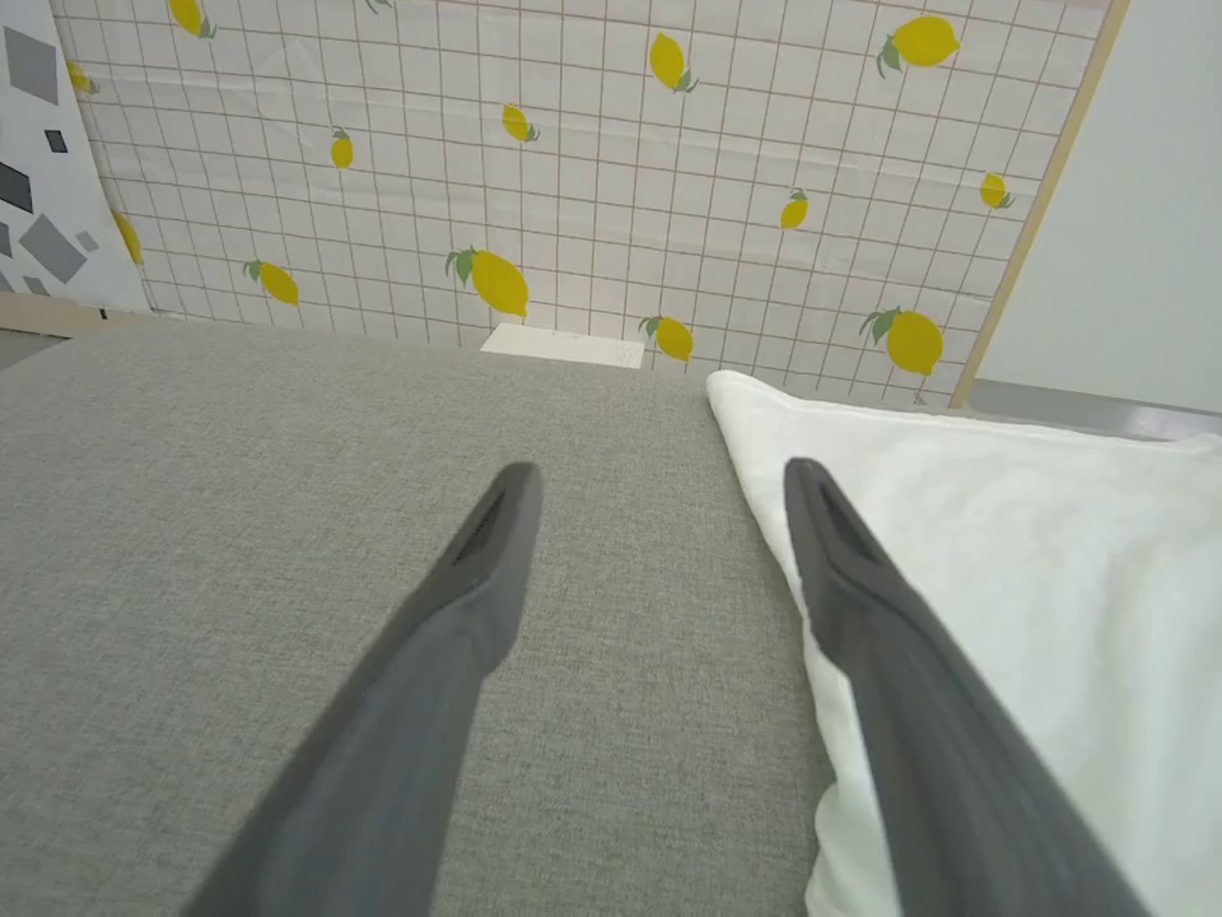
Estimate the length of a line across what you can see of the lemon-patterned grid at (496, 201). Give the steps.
Actual size ≈ 126.8 cm
Opposite edges: (112, 201), (1031, 201)
Apparent size = 1031 − 112 = 919 px
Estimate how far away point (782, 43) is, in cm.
70.2
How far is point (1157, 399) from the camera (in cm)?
106.9
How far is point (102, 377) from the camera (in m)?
0.350
